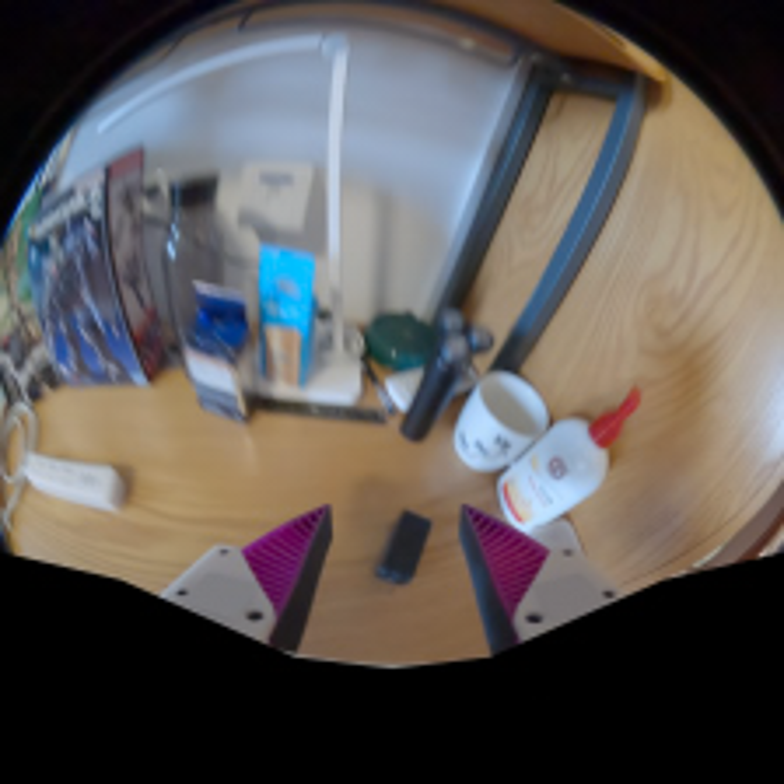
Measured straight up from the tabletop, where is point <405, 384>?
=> 26 millimetres
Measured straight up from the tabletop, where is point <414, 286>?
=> 67 millimetres
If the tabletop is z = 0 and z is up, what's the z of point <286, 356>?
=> 69 millimetres
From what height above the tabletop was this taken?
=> 298 millimetres
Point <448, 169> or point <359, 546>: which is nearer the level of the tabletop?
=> point <359, 546>
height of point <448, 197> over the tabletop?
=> 233 millimetres
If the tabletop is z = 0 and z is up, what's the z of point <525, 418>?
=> 73 millimetres
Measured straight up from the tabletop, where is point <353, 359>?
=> 30 millimetres
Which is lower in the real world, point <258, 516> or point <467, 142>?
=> point <258, 516>
